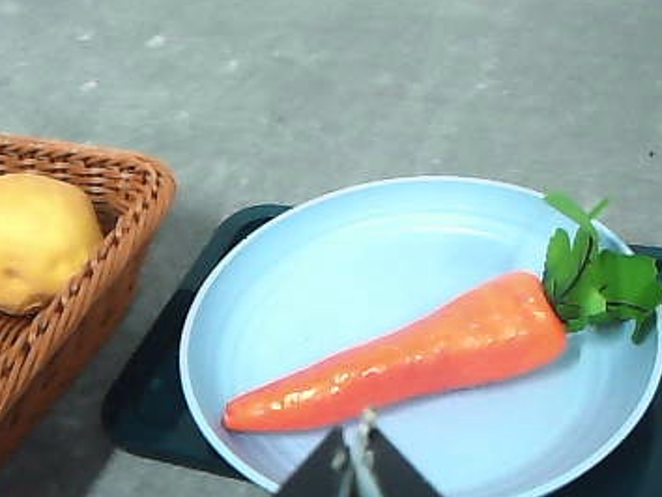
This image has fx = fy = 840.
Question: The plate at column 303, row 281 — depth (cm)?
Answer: 40.1 cm

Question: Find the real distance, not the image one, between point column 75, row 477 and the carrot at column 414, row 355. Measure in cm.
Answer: 15.0 cm

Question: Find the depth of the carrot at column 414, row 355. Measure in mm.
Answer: 325 mm

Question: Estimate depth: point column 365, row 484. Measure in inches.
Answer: 4.2 in

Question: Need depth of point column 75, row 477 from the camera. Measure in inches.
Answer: 13.7 in

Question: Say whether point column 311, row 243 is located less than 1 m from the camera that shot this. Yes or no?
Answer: Yes

